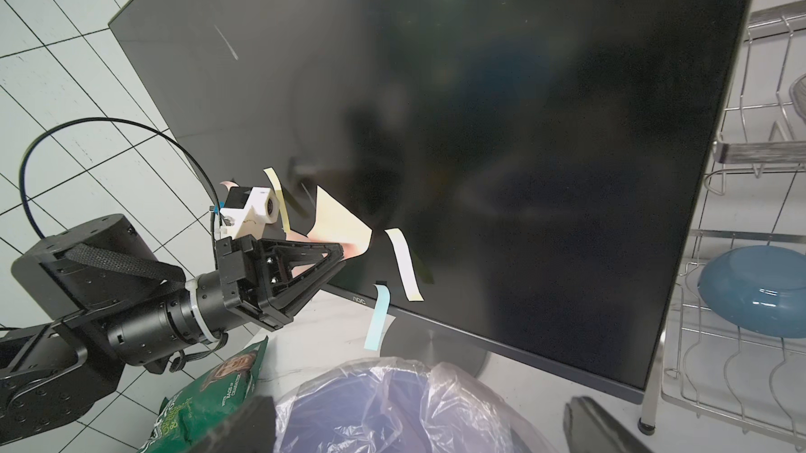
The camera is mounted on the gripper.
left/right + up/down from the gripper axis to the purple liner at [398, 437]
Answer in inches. The alignment correction needed for the purple liner at [398, 437] in gripper coordinates is 0.7 inches left and 5.2 inches down.
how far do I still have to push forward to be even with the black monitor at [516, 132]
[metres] It's 0.125 metres.
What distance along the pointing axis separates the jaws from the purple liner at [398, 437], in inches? Something like 3.0 inches.
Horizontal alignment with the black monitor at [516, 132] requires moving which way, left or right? Right, that's it.
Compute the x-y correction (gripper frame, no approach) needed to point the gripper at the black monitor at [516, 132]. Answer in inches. To line the gripper up with the black monitor at [516, 132] in its own frame, it should move 2.1 inches right and 2.4 inches up.
